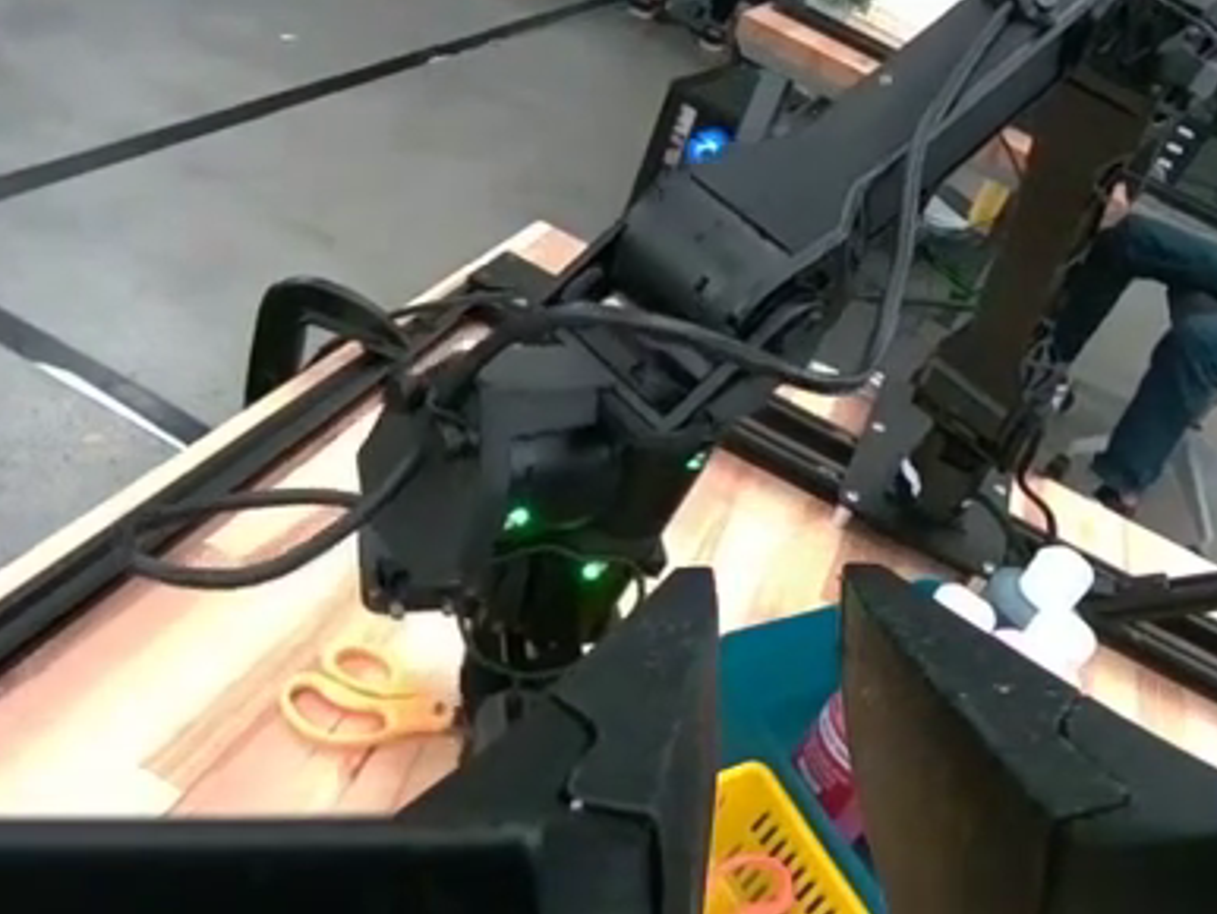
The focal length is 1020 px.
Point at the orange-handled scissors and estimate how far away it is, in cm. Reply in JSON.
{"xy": [379, 707], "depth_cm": 48.1}
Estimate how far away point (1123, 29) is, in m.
0.433
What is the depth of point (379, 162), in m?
2.822
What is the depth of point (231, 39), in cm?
311.9
